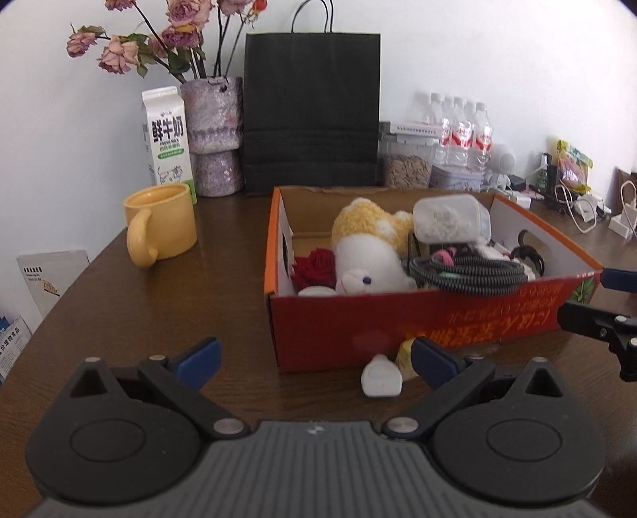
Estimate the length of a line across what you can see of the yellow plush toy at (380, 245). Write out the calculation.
True size ≈ 6.8 cm
Opposite edges: (332, 247), (407, 244)
Apparent size = √((407 - 332)² + (247 - 244)²) = 75 px
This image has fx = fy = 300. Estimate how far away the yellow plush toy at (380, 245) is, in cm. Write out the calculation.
Distance from the camera = focal length · true size / apparent size = 300 · 6.8 / 75 = 27.2 cm
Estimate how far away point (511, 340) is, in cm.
22.0
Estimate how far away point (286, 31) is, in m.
0.485
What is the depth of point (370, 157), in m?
0.540
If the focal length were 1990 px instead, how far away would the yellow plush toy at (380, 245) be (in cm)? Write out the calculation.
Distance from the camera = focal length · true size / apparent size = 1990 · 6.8 / 75 = 180.4 cm
